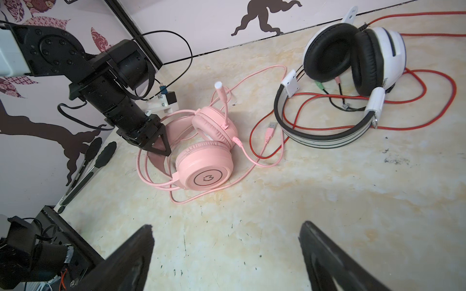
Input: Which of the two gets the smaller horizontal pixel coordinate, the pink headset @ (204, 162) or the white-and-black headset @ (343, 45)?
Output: the pink headset
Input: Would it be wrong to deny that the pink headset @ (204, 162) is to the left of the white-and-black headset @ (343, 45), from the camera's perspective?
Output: yes
